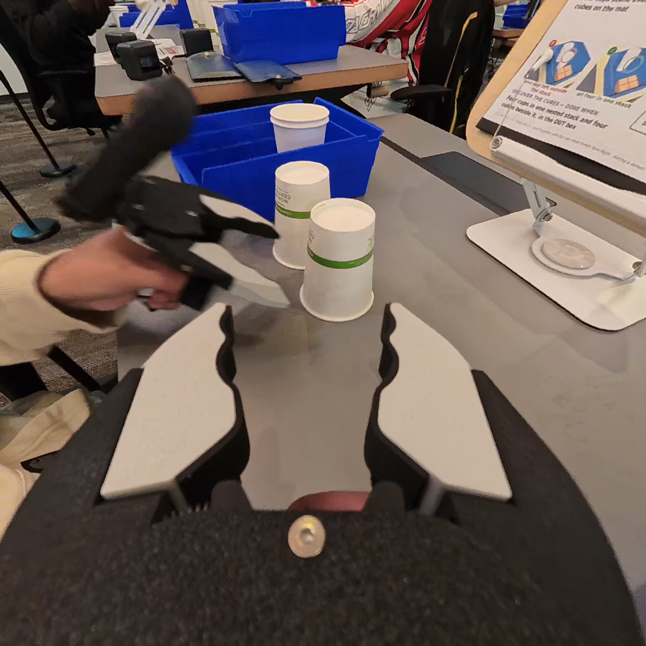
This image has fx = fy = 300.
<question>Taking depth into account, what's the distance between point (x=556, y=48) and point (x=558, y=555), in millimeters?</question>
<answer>471</answer>
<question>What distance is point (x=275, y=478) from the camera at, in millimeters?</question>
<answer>238</answer>
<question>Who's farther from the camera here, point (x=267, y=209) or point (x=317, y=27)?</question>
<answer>point (x=317, y=27)</answer>
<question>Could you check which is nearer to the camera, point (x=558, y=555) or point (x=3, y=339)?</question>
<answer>point (x=558, y=555)</answer>
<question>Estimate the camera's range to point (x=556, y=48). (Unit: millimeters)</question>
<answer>329</answer>
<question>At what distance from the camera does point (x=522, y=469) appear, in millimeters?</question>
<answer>65</answer>
